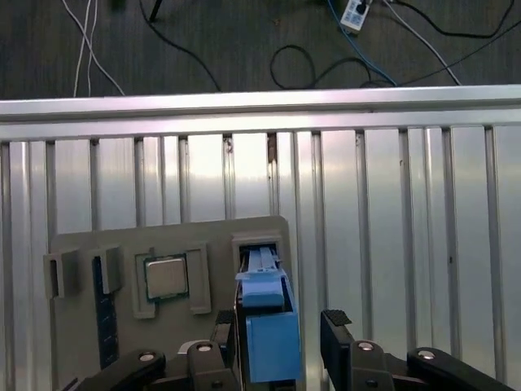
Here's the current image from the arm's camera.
What's the square silver processor chip's width? Measure in cm. A rough figure will do. Just the number.

3

How far off is the square silver processor chip from whoever took this picture? Measure in cm. A rough figure will do. Just the number.

27

